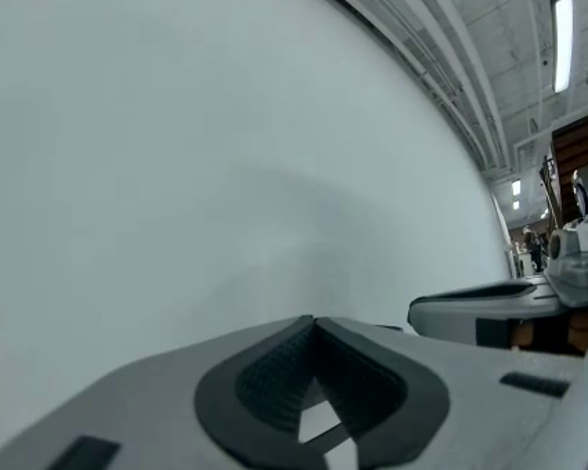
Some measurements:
What's the depth of pixel (170,87) in this frame? (in millimeters) Roughly is fine. 186 millimetres
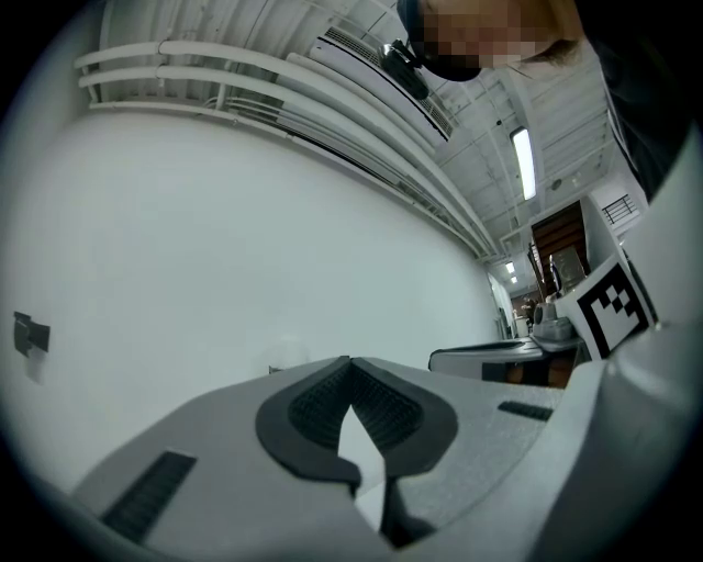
What's the depth of pixel (236,267) in this frame? (in millimeters) Roughly is fine. 580 millimetres
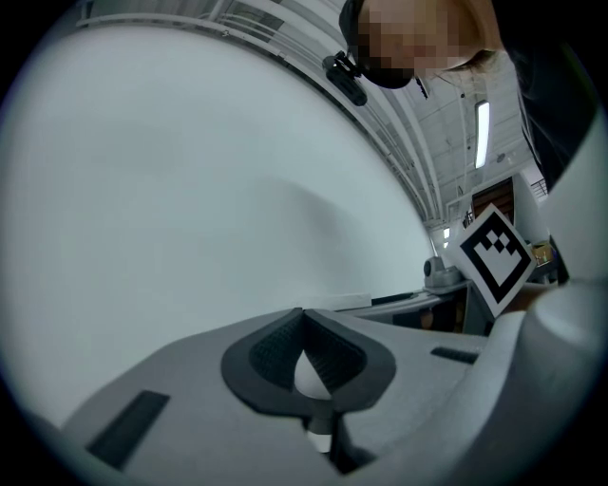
What's the depth of pixel (381,119) in this frame? (in millimeters) Roughly is fine. 1010 millimetres
